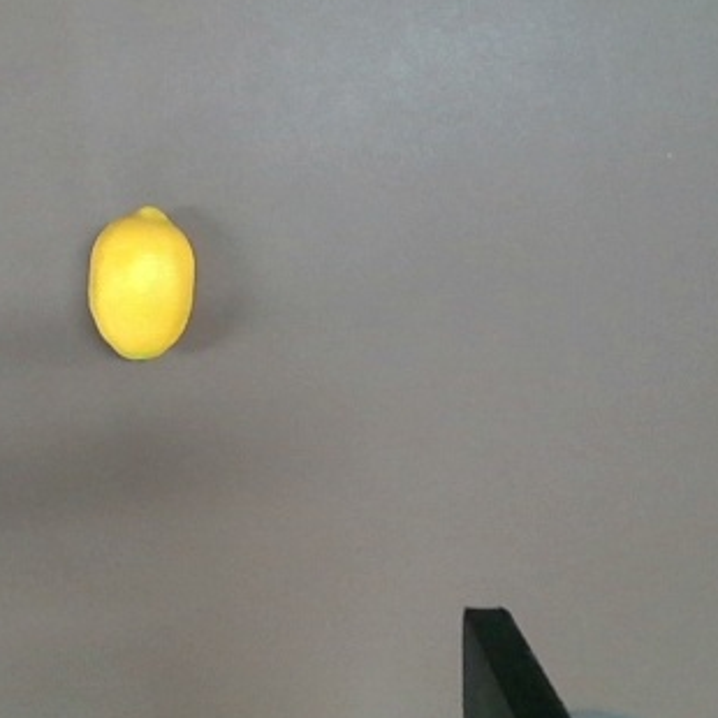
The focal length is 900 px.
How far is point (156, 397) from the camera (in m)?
0.59
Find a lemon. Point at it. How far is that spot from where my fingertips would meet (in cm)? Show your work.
Where the fingertips would meet: pixel (199, 626), depth: about 16.4 cm
Lemon: pixel (144, 286), depth: about 51.2 cm
Ahead = object depth - fingertip depth = 51.2 - 16.4 = 34.8 cm
Right of the fingertips: about -5.4 cm
Down from the fingertips: about -6.8 cm
Total distance = sqrt(ahead^2 + right^2 + down^2) = sqrt(34.8^2 + (-5.4)^2 + (-6.8)^2) = 35.9 cm
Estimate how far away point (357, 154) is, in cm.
56.4
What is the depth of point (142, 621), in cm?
60.8
